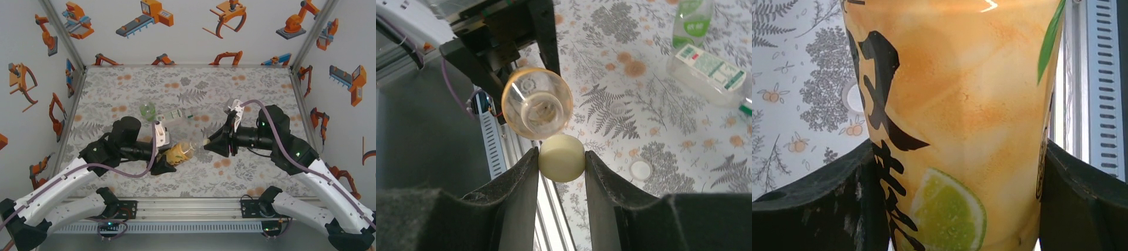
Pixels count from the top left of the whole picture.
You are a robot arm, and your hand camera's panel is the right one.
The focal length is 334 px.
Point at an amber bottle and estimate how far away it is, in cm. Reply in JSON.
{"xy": [955, 58], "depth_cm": 6.9}
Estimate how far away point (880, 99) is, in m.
0.080
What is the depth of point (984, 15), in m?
0.066
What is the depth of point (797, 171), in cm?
33.6
